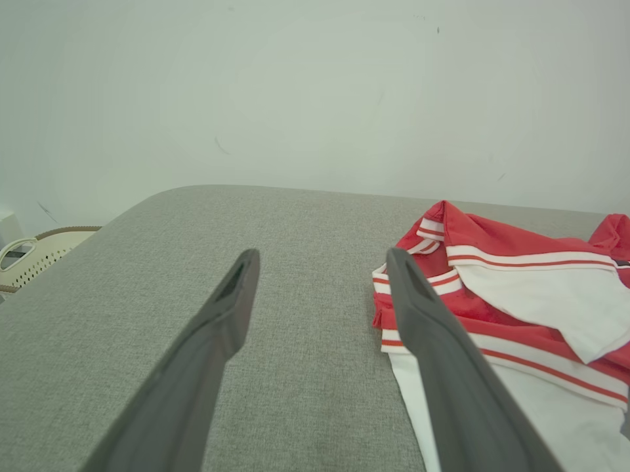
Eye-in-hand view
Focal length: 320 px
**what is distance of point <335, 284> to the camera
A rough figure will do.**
27 cm

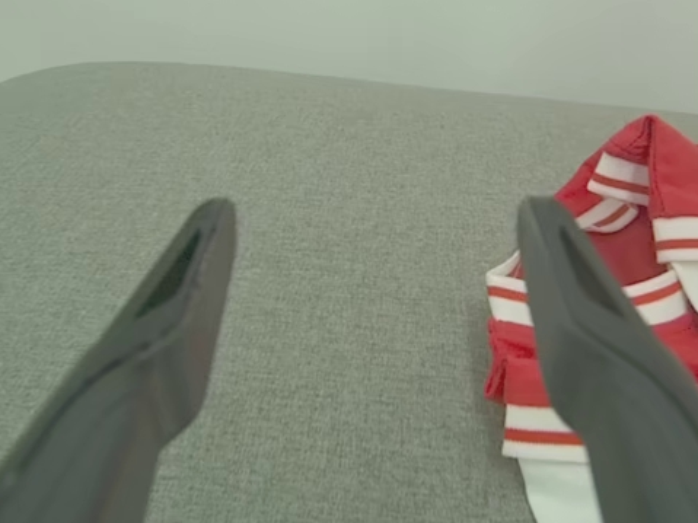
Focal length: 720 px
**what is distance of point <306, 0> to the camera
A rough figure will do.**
60 cm

